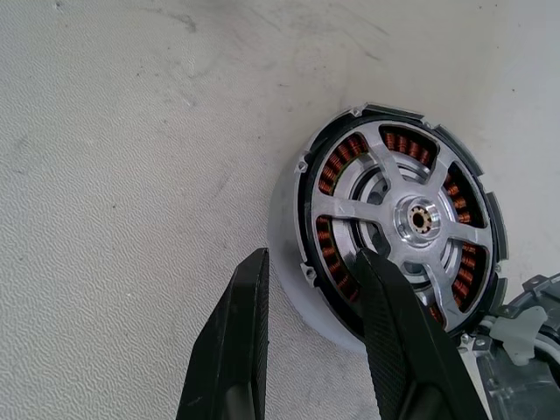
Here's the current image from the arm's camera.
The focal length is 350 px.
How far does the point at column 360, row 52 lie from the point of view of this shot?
0.177 m
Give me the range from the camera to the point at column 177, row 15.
0.146 m
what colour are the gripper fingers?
Black
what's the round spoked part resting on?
It's resting on a pale, lightly textured surface.
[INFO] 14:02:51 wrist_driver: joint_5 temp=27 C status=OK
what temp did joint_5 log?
joint_5 logged 27 C.
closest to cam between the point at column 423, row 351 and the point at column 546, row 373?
The point at column 423, row 351
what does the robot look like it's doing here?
It looks like the gripper is reaching for or handling a round motor-like part.
